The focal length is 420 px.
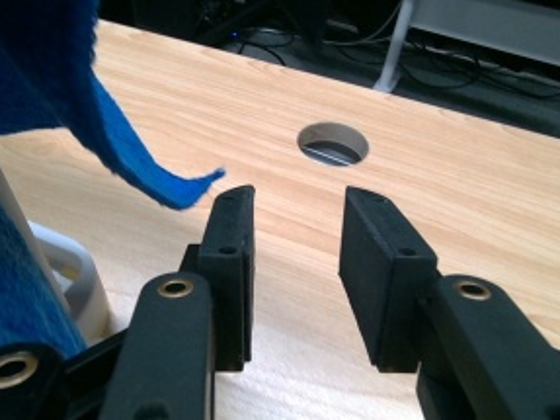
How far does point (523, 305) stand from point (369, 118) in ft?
0.552

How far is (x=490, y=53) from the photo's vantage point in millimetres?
1738

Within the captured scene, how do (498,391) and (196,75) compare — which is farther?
(196,75)

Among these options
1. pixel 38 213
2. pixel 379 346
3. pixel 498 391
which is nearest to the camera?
pixel 498 391

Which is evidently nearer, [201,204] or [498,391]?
[498,391]

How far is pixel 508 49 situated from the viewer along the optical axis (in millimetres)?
1346

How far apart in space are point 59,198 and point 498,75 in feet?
6.124

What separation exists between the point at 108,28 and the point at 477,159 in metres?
0.348

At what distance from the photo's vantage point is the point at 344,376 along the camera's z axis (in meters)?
0.185

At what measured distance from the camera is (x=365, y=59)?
173.3 centimetres

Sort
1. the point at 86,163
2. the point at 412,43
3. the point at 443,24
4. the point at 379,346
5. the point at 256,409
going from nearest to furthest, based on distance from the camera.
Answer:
the point at 379,346 < the point at 256,409 < the point at 86,163 < the point at 443,24 < the point at 412,43

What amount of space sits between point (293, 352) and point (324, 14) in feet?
4.581

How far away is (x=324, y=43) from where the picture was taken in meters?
1.796

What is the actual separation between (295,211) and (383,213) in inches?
6.13

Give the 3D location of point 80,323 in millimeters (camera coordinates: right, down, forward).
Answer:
(-80, 46, 167)

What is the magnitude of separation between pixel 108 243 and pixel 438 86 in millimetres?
1637

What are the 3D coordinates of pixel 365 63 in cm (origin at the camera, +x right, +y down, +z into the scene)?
(34.2, -58.7, 170.7)

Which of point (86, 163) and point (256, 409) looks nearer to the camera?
point (256, 409)

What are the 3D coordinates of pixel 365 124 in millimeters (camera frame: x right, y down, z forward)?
(64, -64, 319)

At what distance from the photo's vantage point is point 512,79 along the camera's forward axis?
170.7 centimetres

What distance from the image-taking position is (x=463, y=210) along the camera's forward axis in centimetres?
26.5

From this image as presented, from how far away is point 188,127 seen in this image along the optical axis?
30.1 centimetres

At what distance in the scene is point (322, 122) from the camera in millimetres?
318
